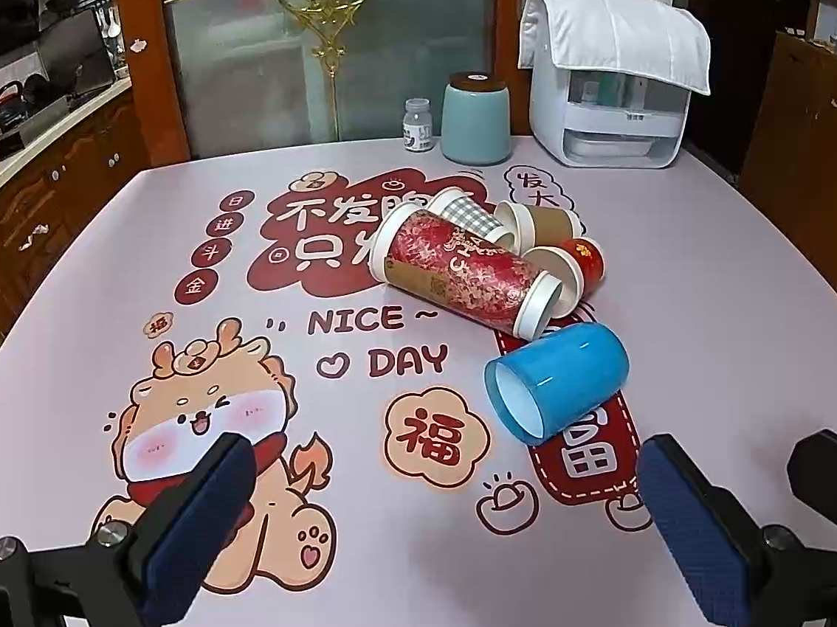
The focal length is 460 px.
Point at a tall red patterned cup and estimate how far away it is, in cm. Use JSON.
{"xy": [421, 254], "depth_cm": 41.1}
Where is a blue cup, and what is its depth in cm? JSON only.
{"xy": [548, 383], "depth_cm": 31.2}
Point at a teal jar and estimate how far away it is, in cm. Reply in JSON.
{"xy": [474, 127], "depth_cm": 66.3}
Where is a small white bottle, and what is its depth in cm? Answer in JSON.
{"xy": [416, 121], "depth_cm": 71.4}
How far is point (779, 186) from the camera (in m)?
1.710
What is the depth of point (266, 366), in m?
0.394
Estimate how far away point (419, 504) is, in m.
0.303
